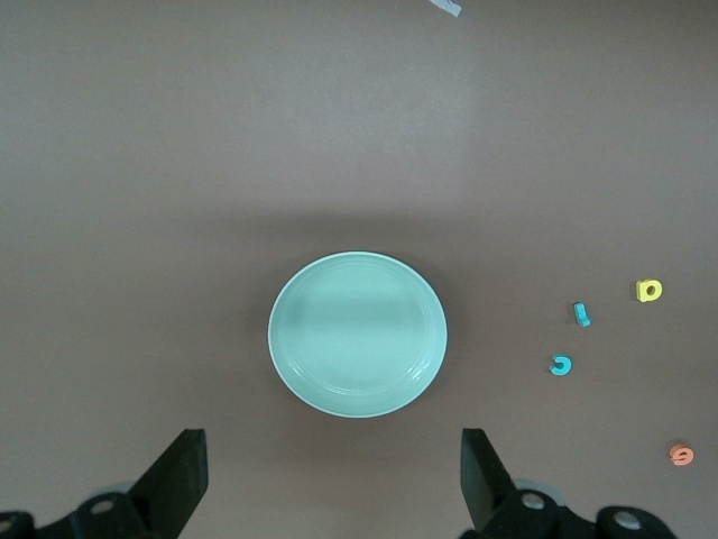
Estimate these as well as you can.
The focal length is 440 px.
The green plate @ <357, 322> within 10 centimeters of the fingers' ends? No.
